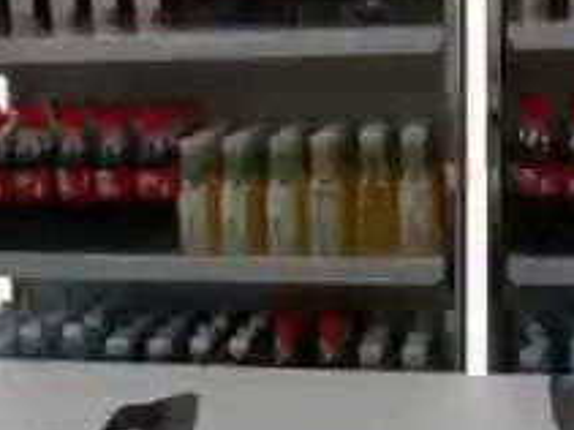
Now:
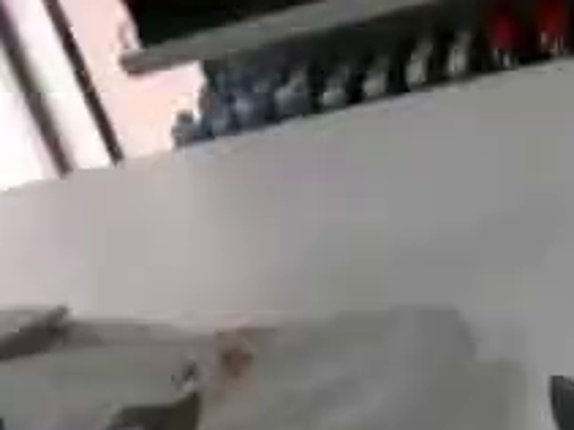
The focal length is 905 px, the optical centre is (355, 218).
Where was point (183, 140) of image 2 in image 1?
out of view
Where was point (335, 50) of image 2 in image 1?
[135, 303]
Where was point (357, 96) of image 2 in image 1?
[140, 352]
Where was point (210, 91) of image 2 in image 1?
[7, 309]
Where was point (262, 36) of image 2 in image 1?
[67, 272]
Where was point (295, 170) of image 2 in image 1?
out of view
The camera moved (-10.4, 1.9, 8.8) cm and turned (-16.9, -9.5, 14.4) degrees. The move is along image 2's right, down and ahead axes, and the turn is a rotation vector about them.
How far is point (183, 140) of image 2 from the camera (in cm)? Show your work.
Same point in image 1: out of view, so can't triangulate
Depth by eye ≈ 161.7 cm
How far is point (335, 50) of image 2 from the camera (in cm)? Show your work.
Same point in image 1: (135, 303)
Lens distortion: small
With the camera's turn undone = (135, 303) rotated by (16.9, 9.5, -14.4) degrees = (281, 70)
Parallax in x = 281 − 335 = -54 px
Pixels from centre = 281 − 355 = -74 px
Depth = (focal length × move right − pixels from centre × move ahead) / parallax = (905 × (-10.4) − (-74) × 8.8) / (-54) = (-9412 − (-651.2)) / (-54) = -8760.8 / (-54) = 162.2 cm
